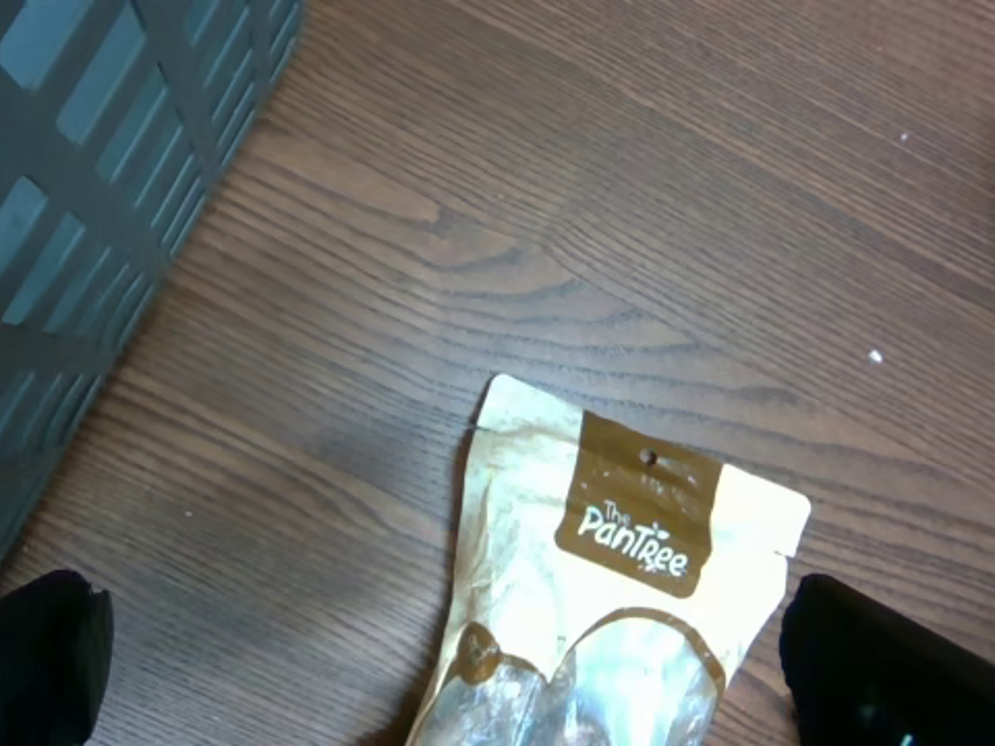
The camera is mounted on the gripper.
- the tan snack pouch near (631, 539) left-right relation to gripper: right
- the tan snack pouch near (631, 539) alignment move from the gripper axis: 8.6 cm right, then 11.1 cm down
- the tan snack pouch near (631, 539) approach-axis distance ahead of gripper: 14.8 cm
